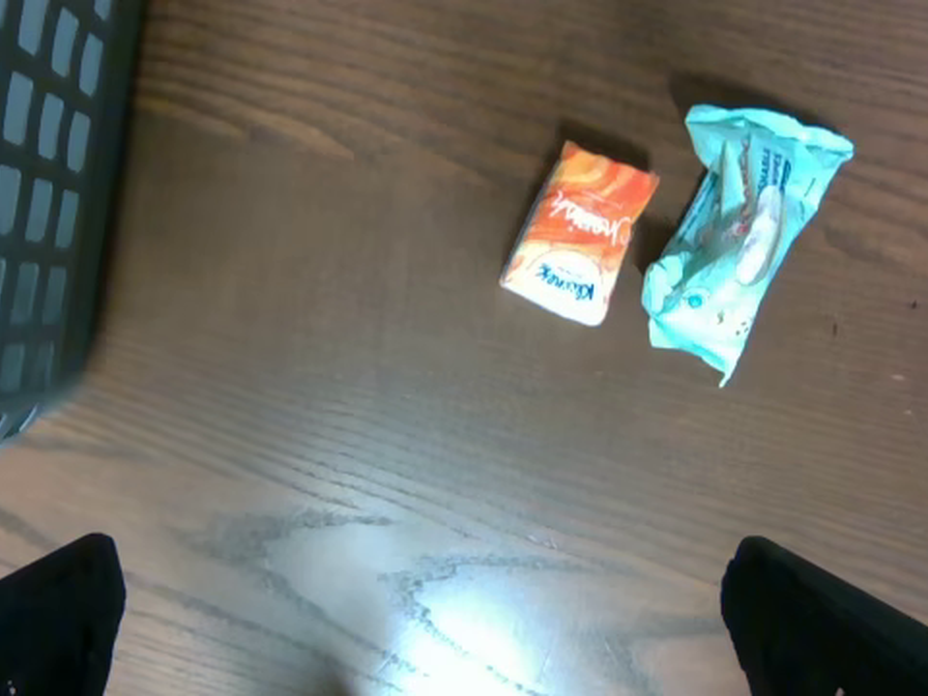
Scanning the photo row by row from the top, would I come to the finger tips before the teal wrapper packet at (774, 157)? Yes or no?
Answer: no
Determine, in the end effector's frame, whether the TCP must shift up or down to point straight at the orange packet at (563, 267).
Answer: down
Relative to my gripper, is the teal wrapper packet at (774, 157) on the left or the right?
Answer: right
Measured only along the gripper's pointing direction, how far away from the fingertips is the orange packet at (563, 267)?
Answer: 20 centimeters
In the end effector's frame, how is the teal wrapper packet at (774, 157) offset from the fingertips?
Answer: right 15 centimeters; up 3 centimeters; forward 21 centimeters
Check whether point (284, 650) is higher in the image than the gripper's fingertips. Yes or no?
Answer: no
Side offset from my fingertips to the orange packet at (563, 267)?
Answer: right 7 centimeters
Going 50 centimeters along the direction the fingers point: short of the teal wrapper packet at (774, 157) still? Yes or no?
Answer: no
